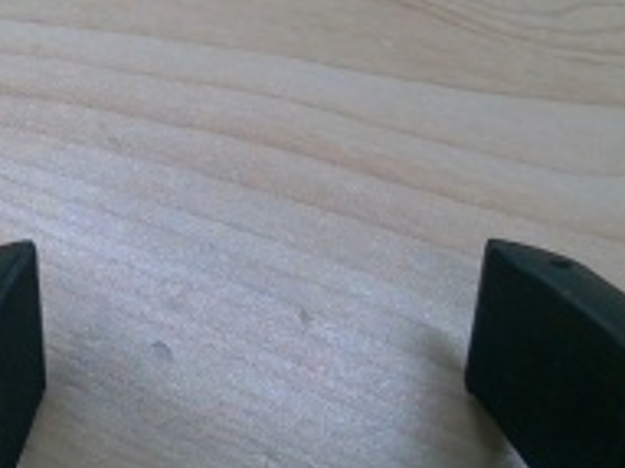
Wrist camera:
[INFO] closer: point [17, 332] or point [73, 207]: point [17, 332]
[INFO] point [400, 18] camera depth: 14.7 centimeters
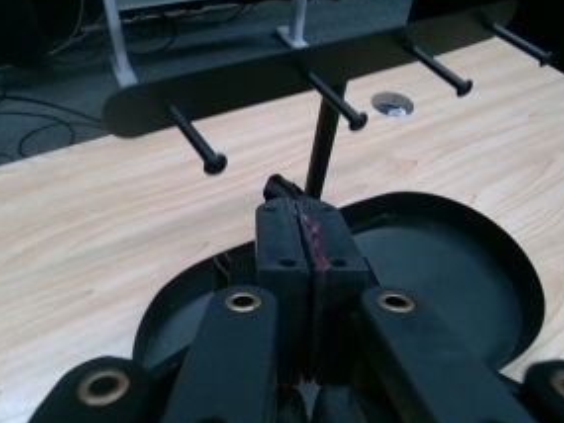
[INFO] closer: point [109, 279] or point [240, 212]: point [109, 279]
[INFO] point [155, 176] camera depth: 39.9 centimeters
